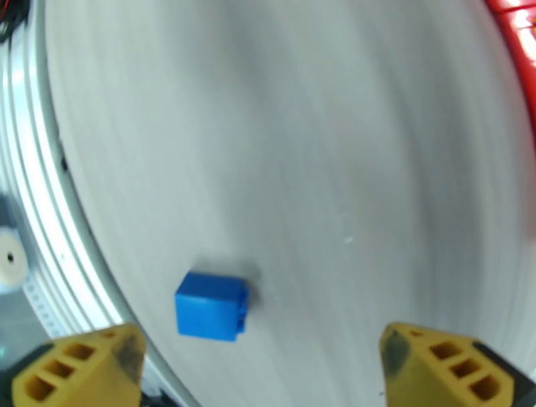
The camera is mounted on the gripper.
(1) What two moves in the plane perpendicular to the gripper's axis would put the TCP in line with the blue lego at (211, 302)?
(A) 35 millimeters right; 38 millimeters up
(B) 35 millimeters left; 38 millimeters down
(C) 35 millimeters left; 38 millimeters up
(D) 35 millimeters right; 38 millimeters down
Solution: B
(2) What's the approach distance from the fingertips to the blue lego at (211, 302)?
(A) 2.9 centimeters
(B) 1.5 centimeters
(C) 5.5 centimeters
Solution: C
